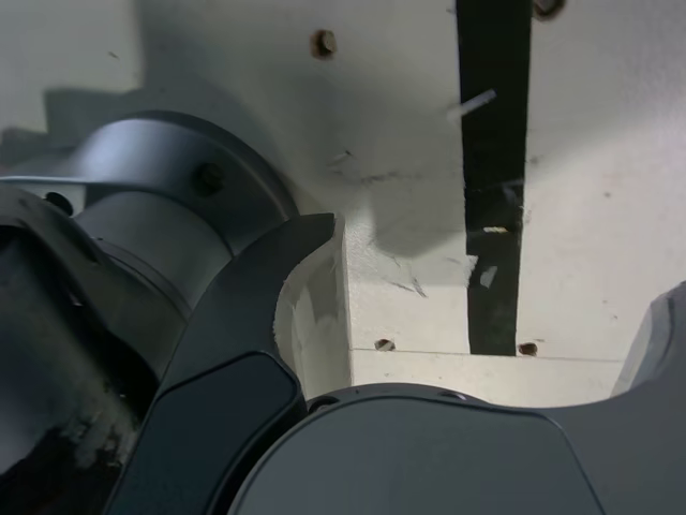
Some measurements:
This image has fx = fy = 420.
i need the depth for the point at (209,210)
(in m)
0.162 m

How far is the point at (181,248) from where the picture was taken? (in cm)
14.8 cm

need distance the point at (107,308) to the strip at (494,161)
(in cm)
12.8 cm

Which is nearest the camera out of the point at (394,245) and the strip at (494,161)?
The strip at (494,161)

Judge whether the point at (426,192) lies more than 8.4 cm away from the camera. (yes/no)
Yes

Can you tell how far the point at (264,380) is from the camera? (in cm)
6.8 cm

